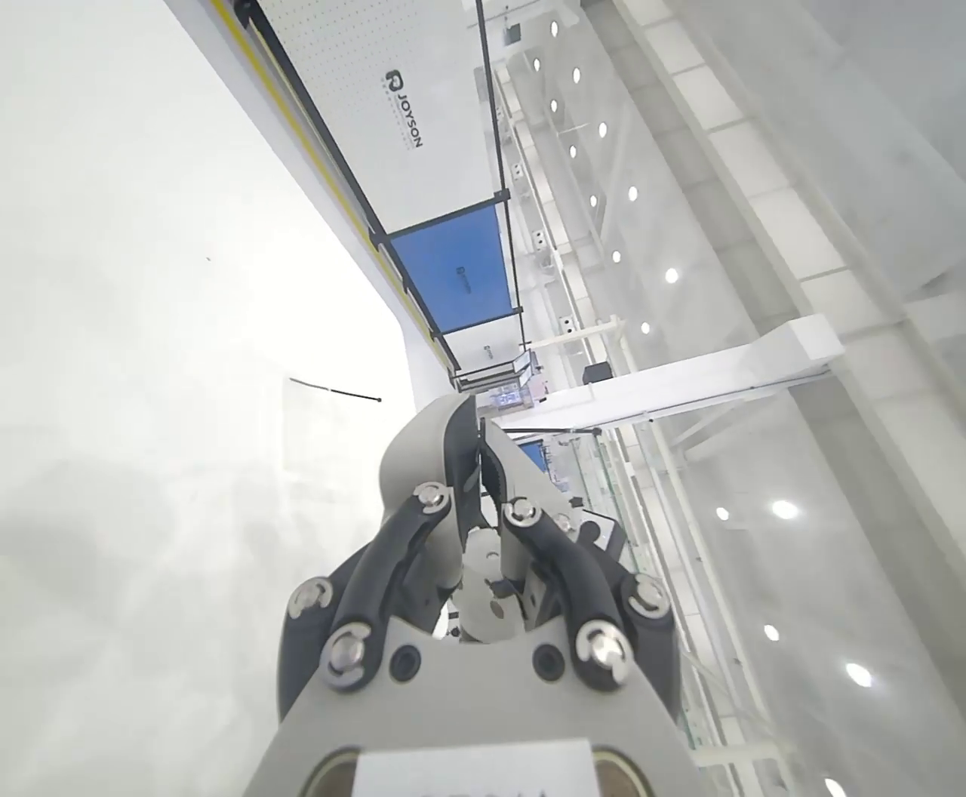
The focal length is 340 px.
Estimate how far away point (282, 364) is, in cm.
31.8
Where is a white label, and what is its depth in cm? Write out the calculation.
Location: (531, 767)
Edge pixels: (357, 768), (593, 768)
Span in pixels = 593 - 357 = 236 px
Physical span: about 3.3 cm
Distance from the camera = focal length * physical span / span in pixels = 340 * 3.3 / 236 = 4.8 cm
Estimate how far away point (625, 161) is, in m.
3.95
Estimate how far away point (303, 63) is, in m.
1.52
